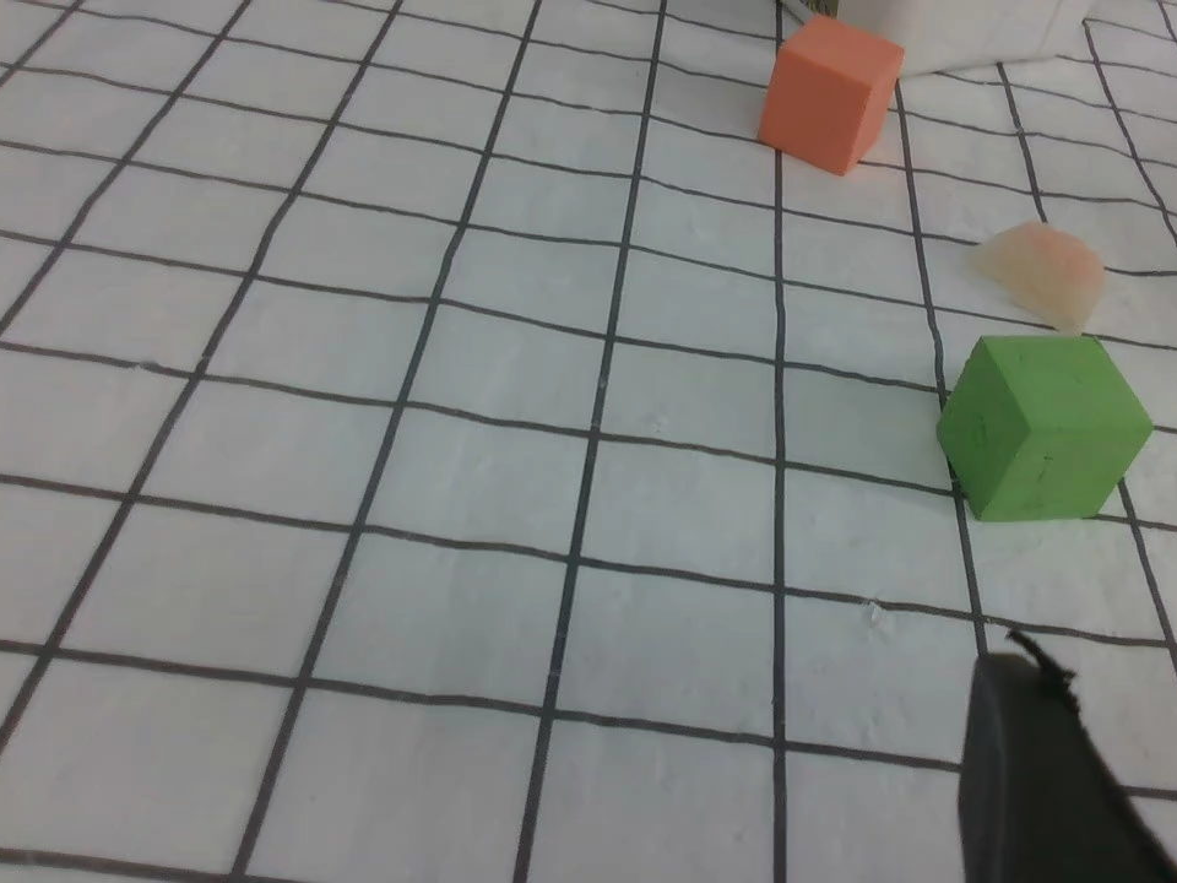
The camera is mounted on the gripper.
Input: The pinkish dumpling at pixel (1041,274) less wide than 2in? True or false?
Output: true
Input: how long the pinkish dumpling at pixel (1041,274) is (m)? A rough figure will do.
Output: about 0.04m
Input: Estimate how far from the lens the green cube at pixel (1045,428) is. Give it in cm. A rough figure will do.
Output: about 27cm
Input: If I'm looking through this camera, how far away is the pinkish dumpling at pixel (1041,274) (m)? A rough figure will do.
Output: about 0.37m
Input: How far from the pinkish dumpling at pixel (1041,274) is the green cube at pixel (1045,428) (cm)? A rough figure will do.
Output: about 12cm
